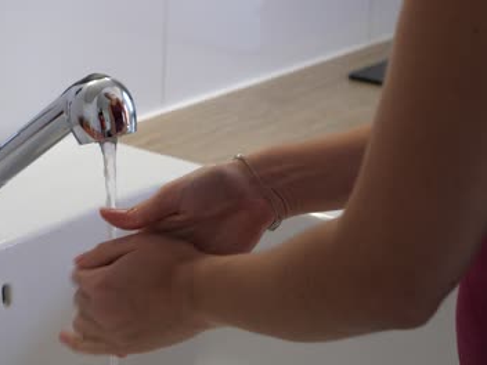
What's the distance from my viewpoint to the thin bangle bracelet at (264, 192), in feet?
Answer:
The thin bangle bracelet at (264, 192) sits about 4.7 ft away.
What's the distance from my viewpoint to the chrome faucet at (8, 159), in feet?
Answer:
The chrome faucet at (8, 159) sits about 4.9 ft away.
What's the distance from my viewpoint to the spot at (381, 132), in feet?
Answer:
The spot at (381, 132) sits about 3.6 ft away.
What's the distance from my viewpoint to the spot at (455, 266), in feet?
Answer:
The spot at (455, 266) sits about 3.7 ft away.
